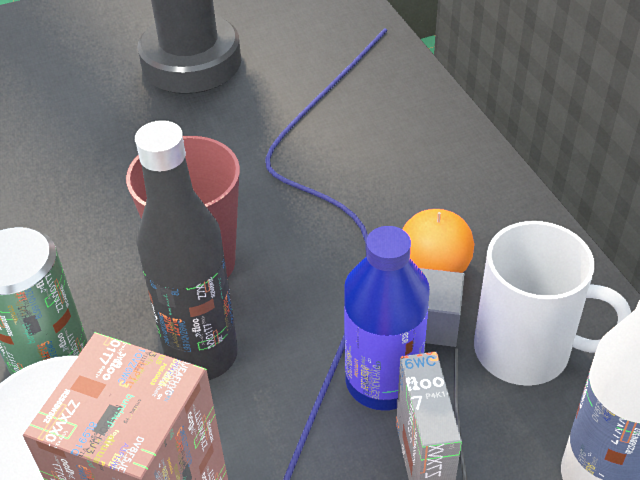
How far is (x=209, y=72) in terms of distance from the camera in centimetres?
98.8

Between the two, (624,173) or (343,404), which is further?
(624,173)

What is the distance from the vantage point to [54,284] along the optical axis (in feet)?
2.25

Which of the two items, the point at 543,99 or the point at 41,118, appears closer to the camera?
the point at 41,118

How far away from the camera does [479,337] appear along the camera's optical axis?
2.430ft

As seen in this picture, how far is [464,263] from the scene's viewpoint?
0.78m

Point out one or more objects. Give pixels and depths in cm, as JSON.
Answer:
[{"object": "box", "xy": [426, 420], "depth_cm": 61.3}, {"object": "can", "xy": [35, 302], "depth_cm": 67.7}]

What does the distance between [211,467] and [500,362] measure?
10.46 inches

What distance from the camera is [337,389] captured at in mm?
738

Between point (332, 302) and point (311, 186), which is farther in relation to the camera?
point (311, 186)

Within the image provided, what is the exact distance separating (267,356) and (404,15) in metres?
1.84

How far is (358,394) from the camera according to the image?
2.369 ft

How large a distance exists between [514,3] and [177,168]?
740 mm

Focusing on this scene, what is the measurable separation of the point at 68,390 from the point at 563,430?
1.260 feet

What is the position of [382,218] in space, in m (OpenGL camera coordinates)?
(0.058, 0.020, -0.867)

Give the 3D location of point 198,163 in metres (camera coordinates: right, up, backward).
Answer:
(-0.104, 0.066, -0.800)

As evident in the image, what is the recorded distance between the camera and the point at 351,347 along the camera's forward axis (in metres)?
0.69

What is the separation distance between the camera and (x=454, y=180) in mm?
900
